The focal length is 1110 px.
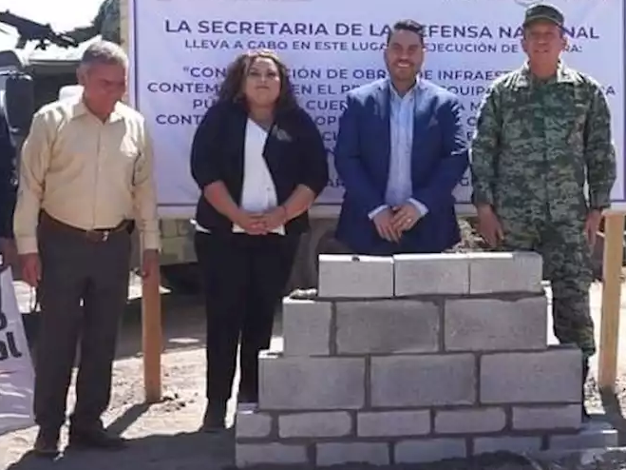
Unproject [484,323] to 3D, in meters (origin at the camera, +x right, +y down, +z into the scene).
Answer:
(0.69, 0.35, 4.42)

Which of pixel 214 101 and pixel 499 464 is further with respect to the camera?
pixel 214 101

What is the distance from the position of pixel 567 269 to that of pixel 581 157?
0.50m

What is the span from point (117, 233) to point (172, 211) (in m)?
0.69

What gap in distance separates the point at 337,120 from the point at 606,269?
161cm

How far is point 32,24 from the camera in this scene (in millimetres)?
10752

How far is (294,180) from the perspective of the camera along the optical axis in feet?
16.2

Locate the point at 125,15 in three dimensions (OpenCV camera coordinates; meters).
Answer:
(-0.89, -1.05, 5.42)

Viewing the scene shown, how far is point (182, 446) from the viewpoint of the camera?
197 inches

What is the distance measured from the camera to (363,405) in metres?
4.46

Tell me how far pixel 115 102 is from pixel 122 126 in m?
0.12

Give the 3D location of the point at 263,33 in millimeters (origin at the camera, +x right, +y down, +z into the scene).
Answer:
(-239, -982, 5451)

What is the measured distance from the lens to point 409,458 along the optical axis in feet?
14.8

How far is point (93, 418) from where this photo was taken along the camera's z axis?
16.5ft

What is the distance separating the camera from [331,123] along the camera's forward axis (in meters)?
5.49

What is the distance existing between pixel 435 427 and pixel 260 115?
1559 millimetres

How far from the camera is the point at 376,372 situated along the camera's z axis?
14.6 ft

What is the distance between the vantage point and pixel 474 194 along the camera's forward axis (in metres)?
4.86

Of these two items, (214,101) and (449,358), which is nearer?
(449,358)

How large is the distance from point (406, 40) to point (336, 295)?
1.22 meters
